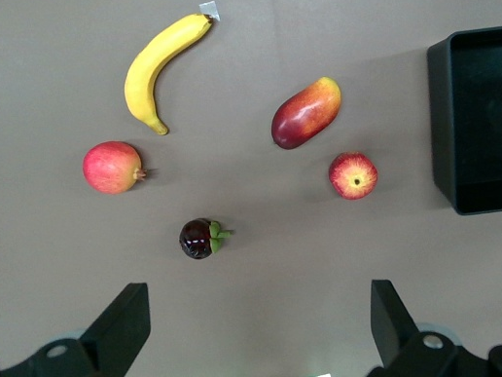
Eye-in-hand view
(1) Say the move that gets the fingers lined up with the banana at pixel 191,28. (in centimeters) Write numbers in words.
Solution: Left: twelve centimetres / up: nineteen centimetres.
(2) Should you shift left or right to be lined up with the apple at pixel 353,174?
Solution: Right.
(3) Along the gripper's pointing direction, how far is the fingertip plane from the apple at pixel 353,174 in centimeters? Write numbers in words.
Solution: Thirty-seven centimetres.
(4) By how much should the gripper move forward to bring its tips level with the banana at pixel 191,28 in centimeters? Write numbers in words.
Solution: Thirty-seven centimetres.
